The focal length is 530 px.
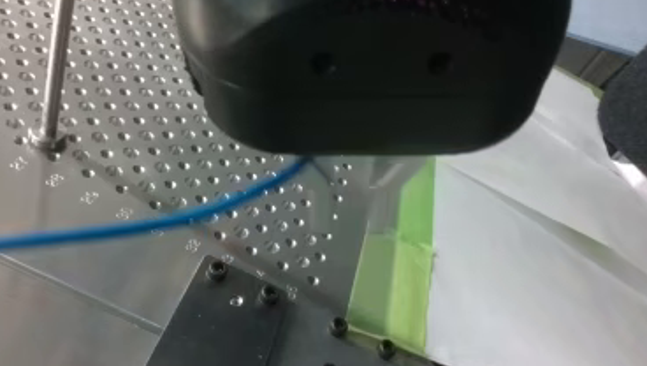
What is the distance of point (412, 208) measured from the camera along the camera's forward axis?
0.401 meters

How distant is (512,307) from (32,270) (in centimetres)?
29.7

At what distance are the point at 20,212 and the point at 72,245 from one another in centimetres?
3.1

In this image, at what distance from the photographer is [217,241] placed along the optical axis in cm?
29.8

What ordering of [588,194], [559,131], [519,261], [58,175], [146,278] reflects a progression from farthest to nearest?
[559,131], [588,194], [519,261], [58,175], [146,278]

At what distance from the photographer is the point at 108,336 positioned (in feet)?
0.768

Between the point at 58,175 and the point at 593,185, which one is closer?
the point at 58,175

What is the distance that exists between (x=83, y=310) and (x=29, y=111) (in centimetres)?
13.6

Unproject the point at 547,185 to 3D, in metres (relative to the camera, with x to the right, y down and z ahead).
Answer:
(0.226, 0.003, 0.545)

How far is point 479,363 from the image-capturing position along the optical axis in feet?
1.047

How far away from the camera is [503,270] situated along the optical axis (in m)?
0.398

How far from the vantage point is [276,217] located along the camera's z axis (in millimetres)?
332

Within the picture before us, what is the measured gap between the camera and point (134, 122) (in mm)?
339

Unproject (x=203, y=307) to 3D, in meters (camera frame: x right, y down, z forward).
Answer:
(-0.059, 0.061, 0.260)

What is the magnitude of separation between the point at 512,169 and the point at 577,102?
32.6cm

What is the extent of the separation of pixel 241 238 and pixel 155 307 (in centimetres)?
6.9

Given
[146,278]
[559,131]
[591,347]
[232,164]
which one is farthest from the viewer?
[559,131]

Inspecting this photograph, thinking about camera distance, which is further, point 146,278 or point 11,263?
point 146,278

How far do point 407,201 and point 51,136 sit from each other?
9.58 inches

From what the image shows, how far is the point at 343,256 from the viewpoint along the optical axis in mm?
334

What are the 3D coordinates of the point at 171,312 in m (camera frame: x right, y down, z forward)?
(-0.073, 0.062, 0.255)

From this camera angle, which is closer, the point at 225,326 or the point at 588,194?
the point at 225,326

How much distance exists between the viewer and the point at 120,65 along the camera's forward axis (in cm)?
37.2
